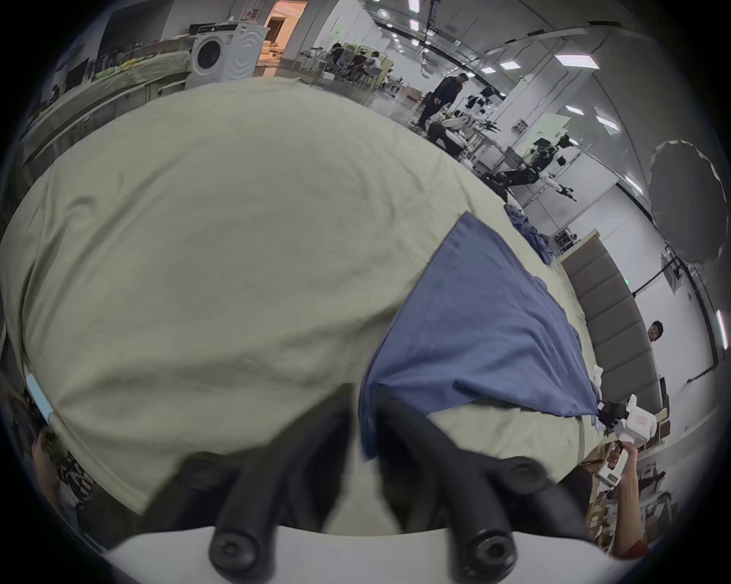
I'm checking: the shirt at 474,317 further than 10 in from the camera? no
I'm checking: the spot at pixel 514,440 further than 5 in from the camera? yes
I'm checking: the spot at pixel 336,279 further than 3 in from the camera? yes
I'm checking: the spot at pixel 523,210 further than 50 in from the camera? yes
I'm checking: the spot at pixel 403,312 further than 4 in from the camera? yes
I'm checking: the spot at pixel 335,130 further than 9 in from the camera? yes
